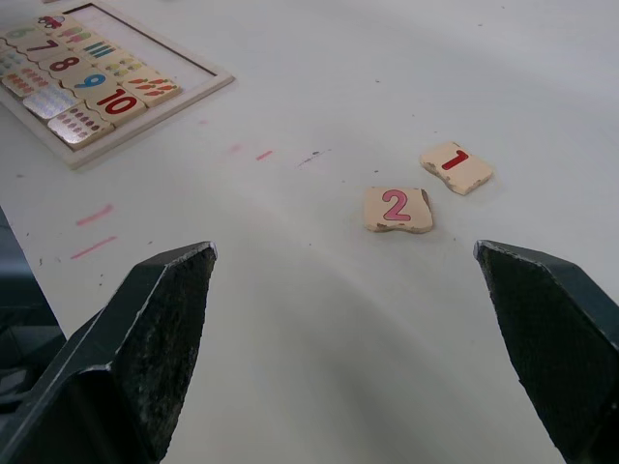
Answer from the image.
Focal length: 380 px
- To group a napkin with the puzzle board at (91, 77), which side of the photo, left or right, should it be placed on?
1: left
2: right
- 1
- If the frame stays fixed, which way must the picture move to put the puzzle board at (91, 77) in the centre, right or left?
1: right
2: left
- 1
